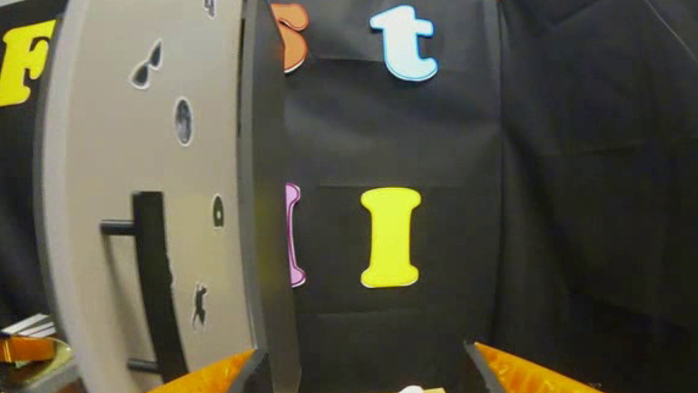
What is the distance between the camera and the door @ (127, 193)? I need it in centimetres.
Around 21.5 centimeters.
the depth at the surface at (132, 89)? I need it in centimetres.
Around 21.6 centimeters.
Camera-to-surface at (283, 315) range? I need it in centimetres.
Around 67.0 centimeters.
Which one's nearer, the surface at (587, 76) or the surface at (417, 81)?
The surface at (587, 76).
Distance of the surface at (605, 167) from camera < 49 centimeters? Yes or no?
No.
How far away from the viewer does the surface at (416, 150) sit? I need it in centimetres.
Around 99.1 centimeters.
How far does the camera sit from the surface at (496, 214)? I need it in centimetres.
Around 103.4 centimeters.
